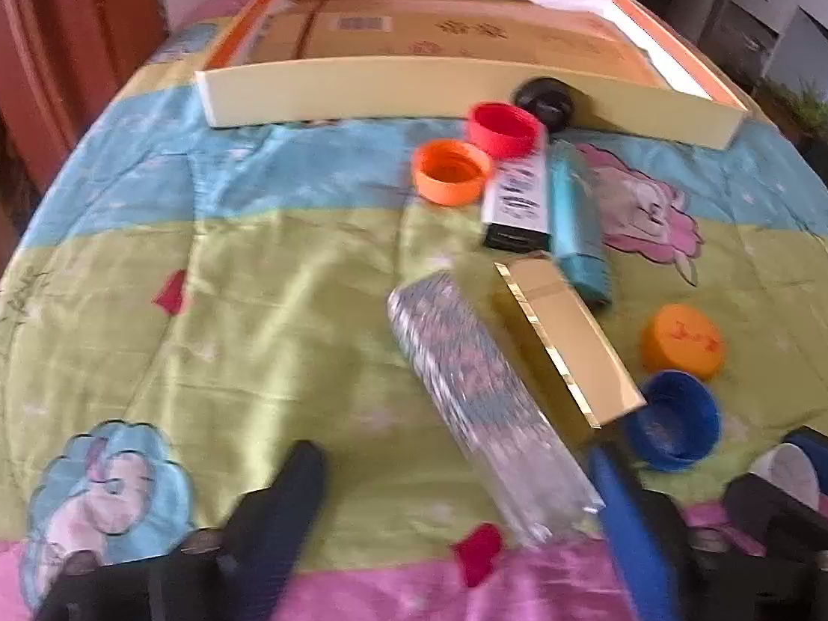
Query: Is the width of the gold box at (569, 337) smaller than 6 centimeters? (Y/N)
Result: Y
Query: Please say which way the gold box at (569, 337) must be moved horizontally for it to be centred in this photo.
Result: Left
